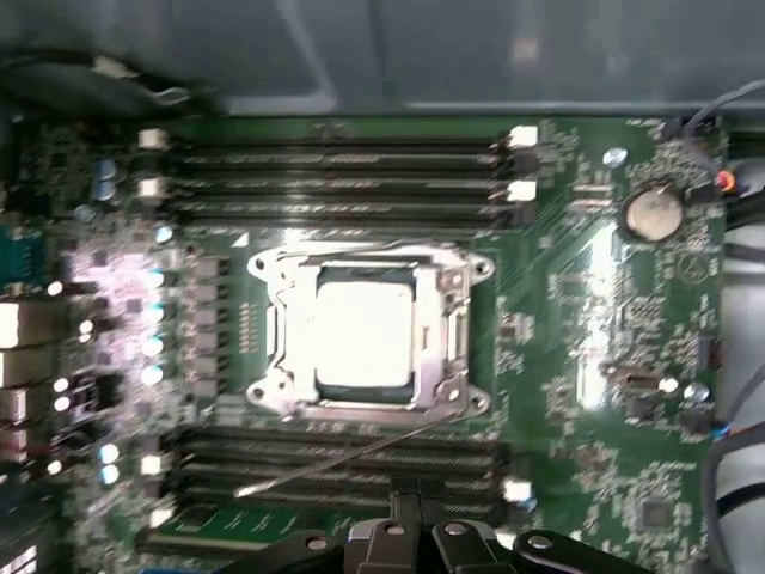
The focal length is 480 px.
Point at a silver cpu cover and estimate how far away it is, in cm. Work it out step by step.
Pixel: (367, 322)
Endpoints: (268, 327), (467, 335)
Span in pixels = √((467 - 268)² + (335 - 327)²) = 199 px
Real span ≈ 8.3 cm
Depth = focal length · real span / span in pixels = 480 · 8.3 / 199 = 20.0 cm
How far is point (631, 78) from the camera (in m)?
0.160
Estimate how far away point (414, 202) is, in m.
0.197
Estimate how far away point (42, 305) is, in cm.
20.0
